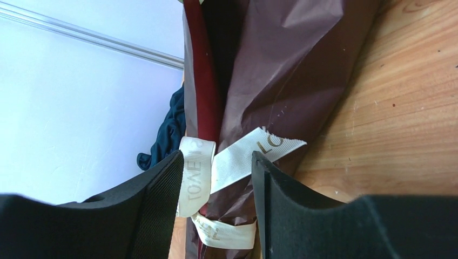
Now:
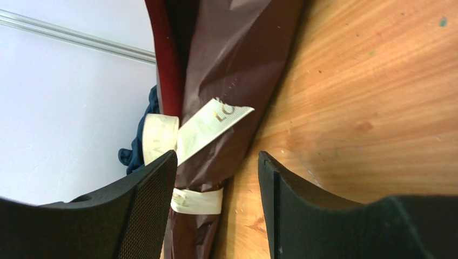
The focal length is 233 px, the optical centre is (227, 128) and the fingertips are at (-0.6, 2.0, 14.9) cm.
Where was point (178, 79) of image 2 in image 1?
[216, 100]
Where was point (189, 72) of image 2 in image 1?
[231, 94]
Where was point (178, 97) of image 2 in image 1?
[216, 121]
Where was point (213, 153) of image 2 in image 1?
[251, 186]
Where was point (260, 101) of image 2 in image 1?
[312, 133]
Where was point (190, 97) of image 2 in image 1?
[231, 122]
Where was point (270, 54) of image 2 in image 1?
[329, 79]
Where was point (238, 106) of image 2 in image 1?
[288, 138]
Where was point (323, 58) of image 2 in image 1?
[399, 88]
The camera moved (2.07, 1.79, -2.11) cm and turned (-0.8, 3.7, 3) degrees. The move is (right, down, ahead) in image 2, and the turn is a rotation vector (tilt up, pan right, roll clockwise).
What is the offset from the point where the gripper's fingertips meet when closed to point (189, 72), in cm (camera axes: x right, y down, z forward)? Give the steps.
In image 1: (231, 94)
Lens distortion: small
Without the rotation = (231, 94) rotated by (0.8, -3.7, -3) degrees = (214, 91)
Disparity in x = 214 - 189 = 25 px
Pixels from centre = 214 - 227 = -13 px
Depth = (focal length × move right - pixels from centre × move ahead) / disparity = (233 × 2.07 - (-13) × (-2.11)) / 25 = (482.31 - 27.43) / 25 = 454.88 / 25 = 18.2 cm
Right of the camera = (x - centre x) × depth / focal length = (189 - 227) × 18.2 / 233 = -3.0 cm
Down from the camera = (y - centre y) × depth / focal length = (72 - 128) × 18.2 / 233 = -4.4 cm
Offset = (right, down, depth) - fingertips = (-3.0, -4.4, 18.2) - (-0.6, 2.0, 14.9) = (-2.4, -6.4, 3.3) cm
Is that point where the fingertips would close? no
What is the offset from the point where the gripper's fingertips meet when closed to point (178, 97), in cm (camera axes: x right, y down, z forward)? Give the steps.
In image 1: (216, 121)
Lens distortion: small
Without the rotation = (216, 121) rotated by (0.8, -3.7, -3) degrees = (200, 119)
Disparity in x = 200 - 178 = 22 px
Pixels from centre = 200 - 227 = -27 px
Depth = (focal length × move right - pixels from centre × move ahead) / disparity = (233 × 2.07 - (-27) × (-2.11)) / 22 = (482.31 - 56.97) / 22 = 425.34 / 22 = 19.3 cm
Right of the camera = (x - centre x) × depth / focal length = (178 - 227) × 19.3 / 233 = -4.1 cm
Down from the camera = (y - centre y) × depth / focal length = (97 - 128) × 19.3 / 233 = -2.6 cm
Offset = (right, down, depth) - fingertips = (-4.1, -2.6, 19.3) - (-0.6, 2.0, 14.9) = (-3.5, -4.6, 4.4) cm
Is that point where the fingertips would close? no
